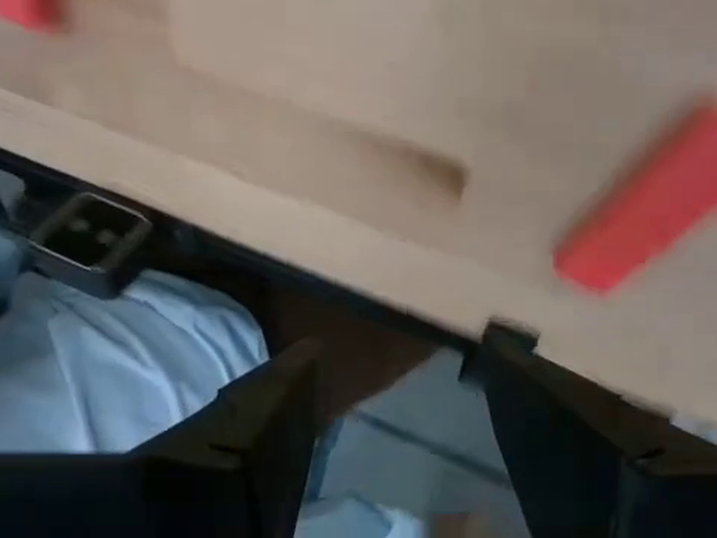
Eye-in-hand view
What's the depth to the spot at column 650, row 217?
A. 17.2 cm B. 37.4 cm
A. 17.2 cm
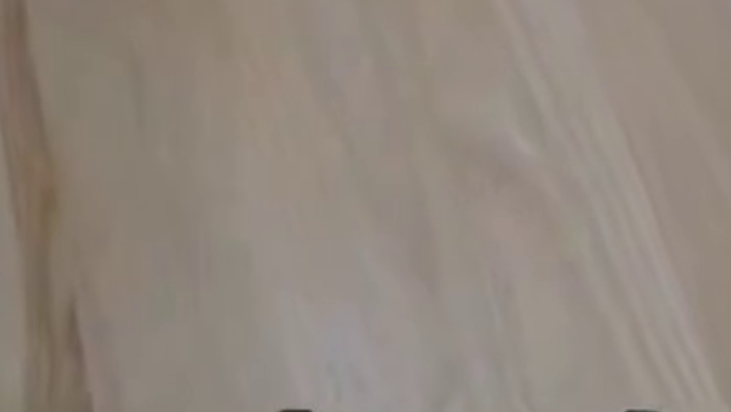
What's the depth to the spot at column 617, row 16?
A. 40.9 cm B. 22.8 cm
B. 22.8 cm
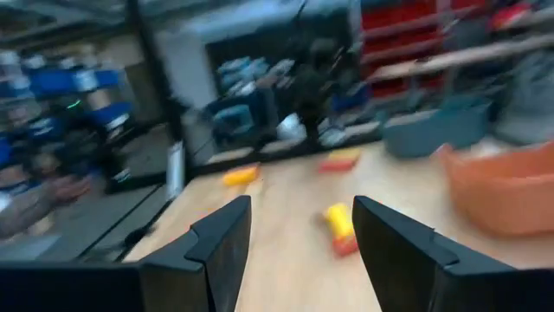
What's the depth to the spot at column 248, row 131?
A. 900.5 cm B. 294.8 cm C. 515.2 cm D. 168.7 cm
B. 294.8 cm
